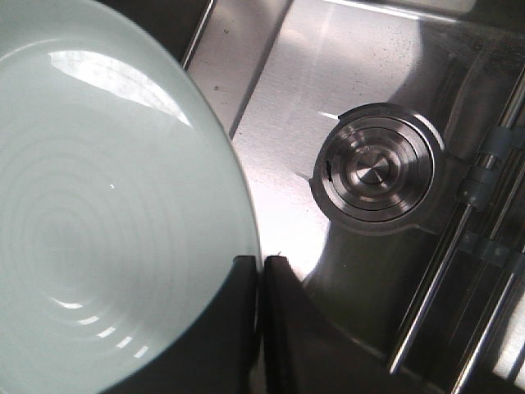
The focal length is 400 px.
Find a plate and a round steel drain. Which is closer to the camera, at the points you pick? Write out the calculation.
Plate: pixel (126, 213), depth ≈ 14.4 cm
Round steel drain: pixel (376, 160), depth ≈ 42.0 cm
Compare the depths: 14.4 < 42.0
Closer to the camera: plate
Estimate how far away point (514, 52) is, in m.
0.384
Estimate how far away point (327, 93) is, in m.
0.450
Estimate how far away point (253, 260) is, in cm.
11.1
